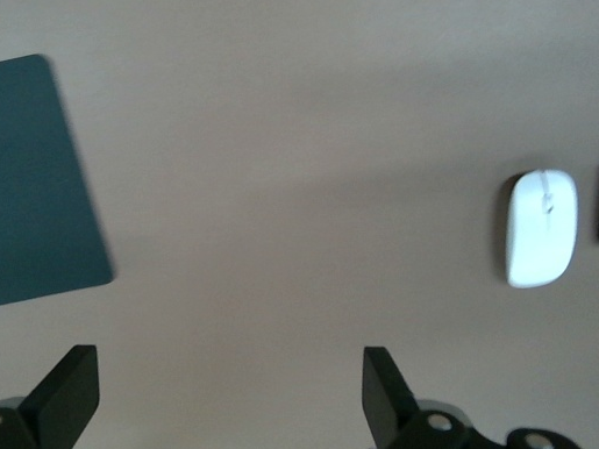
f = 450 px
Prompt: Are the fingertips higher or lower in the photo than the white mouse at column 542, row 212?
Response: In the photo, the fingertips appear lower than the white mouse at column 542, row 212.

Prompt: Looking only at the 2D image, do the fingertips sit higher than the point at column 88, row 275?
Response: No.

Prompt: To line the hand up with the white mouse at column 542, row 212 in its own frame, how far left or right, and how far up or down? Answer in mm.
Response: Go 265 millimetres to the right and 31 millimetres up.

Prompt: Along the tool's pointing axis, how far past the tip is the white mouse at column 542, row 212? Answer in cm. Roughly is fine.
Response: 24 centimetres or so.

